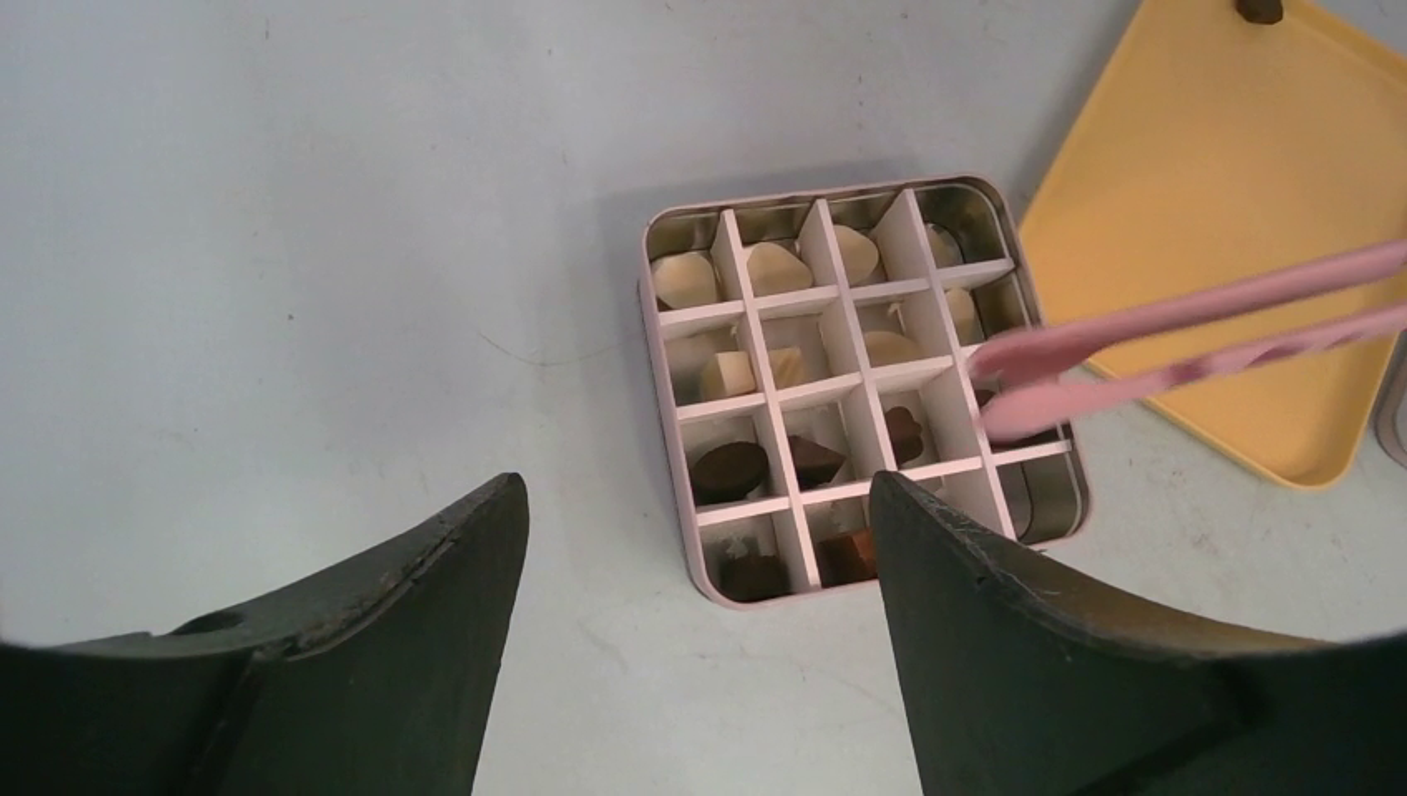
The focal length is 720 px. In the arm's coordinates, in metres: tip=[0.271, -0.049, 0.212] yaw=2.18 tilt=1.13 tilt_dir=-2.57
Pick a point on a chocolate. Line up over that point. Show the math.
Chocolate: pixel (730, 471)
Spot straight below the gripper: (663, 538)
Error right in the picture ≈ 0.030 m
Error up in the picture ≈ 0.029 m
Picture right, in the arm's axes = (cos(yaw), sin(yaw)) = (cos(2.18), sin(2.18)) = (-0.572, 0.820)
Picture up, in the arm's axes = (-sin(yaw), cos(yaw)) = (-0.820, -0.572)
Move = error right × picture right + error up × picture up = 0.030 × (-0.572, 0.820) + 0.029 × (-0.820, -0.572) = (-0.041, 0.008) m
New position = tip + move = (0.271, -0.049) + (-0.041, 0.008) = (0.230, -0.041) m
Length of the move = √((-0.041)² + 0.008²) = 0.042 m
Lined up already (within 0.02 m)? 0.042 ≥ 0.02, so no
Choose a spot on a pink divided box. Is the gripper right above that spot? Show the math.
Pink divided box: pixel (911, 310)
Spot straight below the gripper: (663, 538)
Error right in the picture ≈ 0.122 m
Error up in the picture ≈ 0.112 m
Picture right, in the arm's axes = (cos(yaw), sin(yaw)) = (cos(2.18), sin(2.18)) = (-0.572, 0.820)
Picture up, in the arm's axes = (-sin(yaw), cos(yaw)) = (-0.820, -0.572)
Move = error right × picture right + error up × picture up = 0.122 × (-0.572, 0.820) + 0.112 × (-0.820, -0.572) = (-0.162, 0.036) m
New position = tip + move = (0.271, -0.049) + (-0.162, 0.036) = (0.109, -0.013) m
Length of the move = √((-0.162)² + 0.036²) = 0.166 m
Lined up (within 0.02 m)? 0.166 ≥ 0.02, so no
